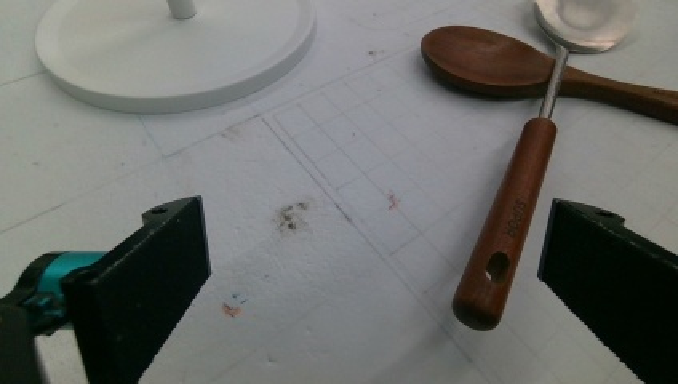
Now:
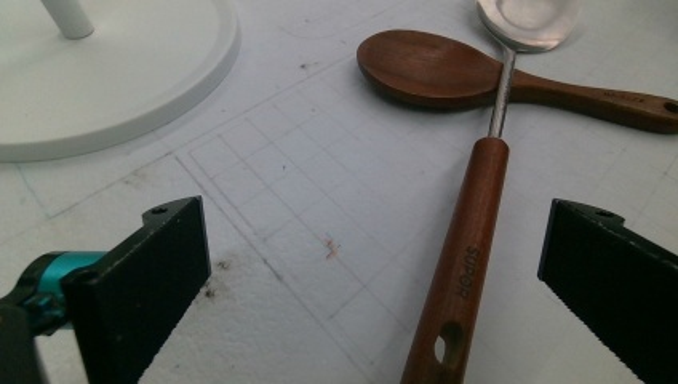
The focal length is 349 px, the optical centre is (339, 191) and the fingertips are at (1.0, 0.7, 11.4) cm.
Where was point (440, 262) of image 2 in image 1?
[490, 211]
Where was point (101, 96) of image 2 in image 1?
[203, 66]
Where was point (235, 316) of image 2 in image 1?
[312, 244]
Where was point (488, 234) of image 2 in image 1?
[534, 193]
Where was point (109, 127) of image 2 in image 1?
[210, 90]
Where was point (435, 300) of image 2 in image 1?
[486, 237]
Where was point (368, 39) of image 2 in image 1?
[431, 32]
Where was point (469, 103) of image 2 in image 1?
[521, 93]
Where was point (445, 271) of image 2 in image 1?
[495, 216]
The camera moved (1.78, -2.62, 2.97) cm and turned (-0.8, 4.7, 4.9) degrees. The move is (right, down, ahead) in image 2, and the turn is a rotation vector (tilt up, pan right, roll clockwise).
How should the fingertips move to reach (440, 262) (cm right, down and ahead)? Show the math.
In image 1: (490, 211)
Lens distortion: small
Corrected for the turn = (490, 211) rotated by (0.8, -4.7, -4.9) degrees = (458, 194)
Shift in y = 194 - 262 = -68 px
Pixels from centre = 194 - 191 = 3 px
Depth = (focal length * move down - pixels from centre * move ahead) / shift = (349 * (-2.62) - 3 * 2.97) / (-68) = (-914.38 - 8.91) / (-68) = -923.29 / (-68) = 13.6 cm
Right of the camera = (x - centre x) * depth / focal length = (440 - 339) * 13.6 / 349 = 3.9 cm
Down from the camera = (y - centre y) * depth / focal length = (262 - 191) * 13.6 / 349 = 2.8 cm
From the fingertips = (right, down, depth) - fingertips = (3.9, 2.8, 13.6) - (1.0, 0.7, 11.4) = (2.9, 2.1, 2.2) cm
Would the fingertips close on that exact spot? no
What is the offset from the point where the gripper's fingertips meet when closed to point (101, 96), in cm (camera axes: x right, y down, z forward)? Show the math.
In image 1: (203, 66)
Lens distortion: small
Corrected for the turn = (203, 66) rotated by (0.8, -4.7, -4.9) degrees = (157, 69)
Shift in x = 157 - 101 = 56 px
Pixels from centre = 157 - 339 = -182 px
Depth = (focal length * move right - pixels from centre * move ahead) / shift = (349 * 1.78 - (-182) * 2.97) / 56 = (621.22 - (-540.54)) / 56 = 1161.76 / 56 = 20.7 cm
Right of the camera ≈ -14.3 cm
Down from the camera ≈ -5.7 cm
From the fingertips = (right, down, depth) - fingertips = (-14.3, -5.7, 20.7) - (1.0, 0.7, 11.4) = (-15.3, -6.4, 9.3) cm
Would the fingertips close on that exact spot? no
